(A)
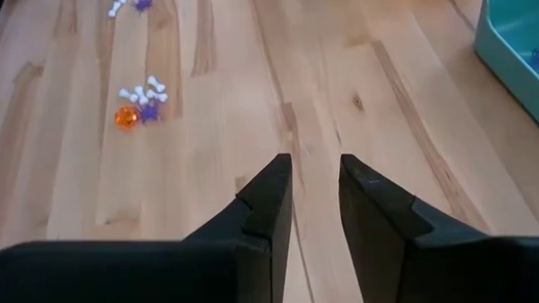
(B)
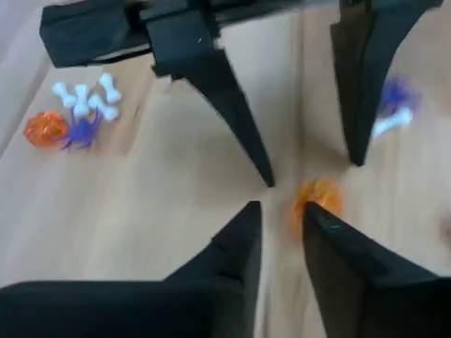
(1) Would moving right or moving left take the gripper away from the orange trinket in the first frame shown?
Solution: Right.
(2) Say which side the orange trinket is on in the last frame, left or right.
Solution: Left.
